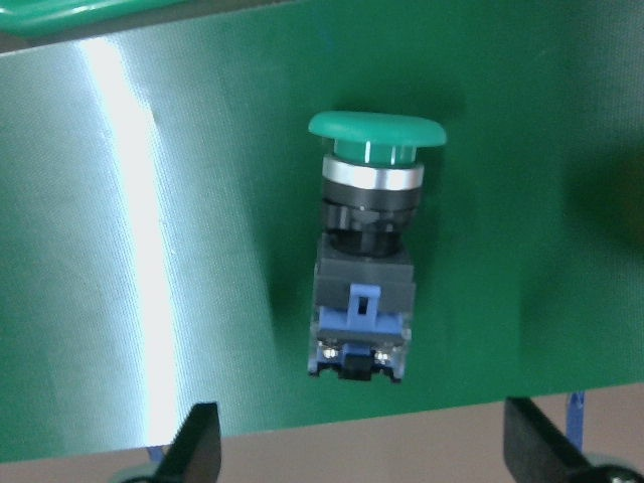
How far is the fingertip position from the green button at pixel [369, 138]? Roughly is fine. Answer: Something like 9 cm.
